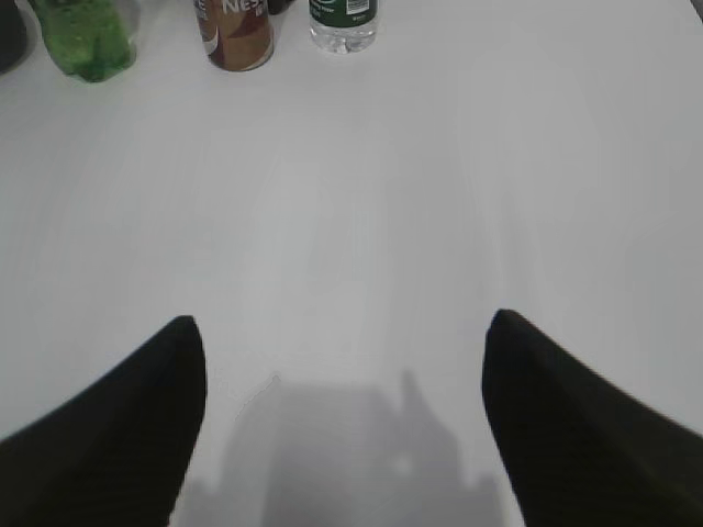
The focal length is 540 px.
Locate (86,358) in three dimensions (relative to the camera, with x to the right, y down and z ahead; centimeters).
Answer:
(-14.0, 6.0, 28.5)

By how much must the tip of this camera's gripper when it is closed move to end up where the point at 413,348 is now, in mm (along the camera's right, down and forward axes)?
(33, 30, 164)

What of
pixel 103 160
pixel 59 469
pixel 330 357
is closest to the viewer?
pixel 59 469

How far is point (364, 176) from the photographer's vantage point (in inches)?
13.94

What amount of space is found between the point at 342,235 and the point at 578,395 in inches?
9.78

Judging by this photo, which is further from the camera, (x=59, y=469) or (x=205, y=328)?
(x=205, y=328)

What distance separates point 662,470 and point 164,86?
1.361 ft

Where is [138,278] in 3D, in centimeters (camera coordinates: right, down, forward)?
(-12.4, 2.0, 31.2)

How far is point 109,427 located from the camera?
7.7cm

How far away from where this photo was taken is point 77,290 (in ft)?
1.01

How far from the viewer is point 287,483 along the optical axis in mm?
249

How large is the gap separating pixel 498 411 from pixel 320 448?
0.539 feet

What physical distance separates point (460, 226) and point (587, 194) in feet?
0.28

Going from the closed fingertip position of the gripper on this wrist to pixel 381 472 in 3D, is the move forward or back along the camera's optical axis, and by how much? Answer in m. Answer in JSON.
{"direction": "forward", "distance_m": 0.130}

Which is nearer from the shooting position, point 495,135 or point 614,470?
point 614,470

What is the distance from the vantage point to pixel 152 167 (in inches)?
14.22

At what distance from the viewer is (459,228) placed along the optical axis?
32.9 centimetres

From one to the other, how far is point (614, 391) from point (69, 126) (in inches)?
15.69

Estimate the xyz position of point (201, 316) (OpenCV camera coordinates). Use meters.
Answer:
(-0.084, 0.040, 0.298)

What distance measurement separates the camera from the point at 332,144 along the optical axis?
372mm

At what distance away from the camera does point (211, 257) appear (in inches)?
12.58

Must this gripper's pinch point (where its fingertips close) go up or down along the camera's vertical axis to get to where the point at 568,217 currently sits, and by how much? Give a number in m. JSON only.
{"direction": "up", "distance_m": 0.041}

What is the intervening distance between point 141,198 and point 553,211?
0.26 metres

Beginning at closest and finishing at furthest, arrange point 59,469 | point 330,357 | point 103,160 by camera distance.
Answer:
point 59,469 < point 330,357 < point 103,160

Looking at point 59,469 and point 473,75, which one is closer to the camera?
point 59,469

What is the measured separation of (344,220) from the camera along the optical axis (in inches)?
13.14

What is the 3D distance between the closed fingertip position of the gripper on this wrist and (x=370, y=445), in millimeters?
154
